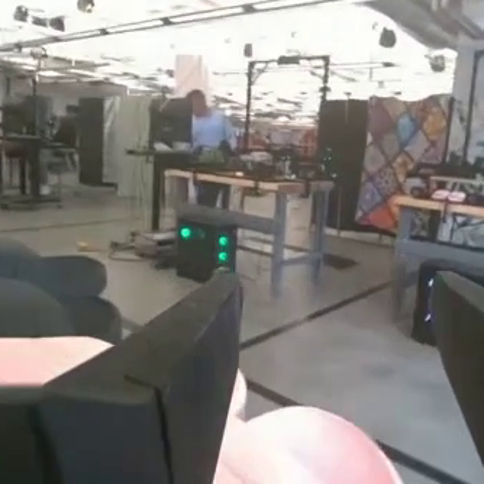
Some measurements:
**Question:** To line the tool tip up with the pink slide at (x=296, y=447), do you move up or down in the image?
(a) up
(b) down
**Answer:** b

**Question:** Please estimate how far the pink slide at (x=296, y=447) lies ahead of the gripper tips along its pointing axis.
(a) 0.069 m
(b) 0.046 m
(c) 0.152 m
(d) 0.102 m
**Answer:** b

**Question:** Tell me the sideways offset of the pink slide at (x=296, y=447) relative to the end effector.
**Answer:** Left: 0.005 m.

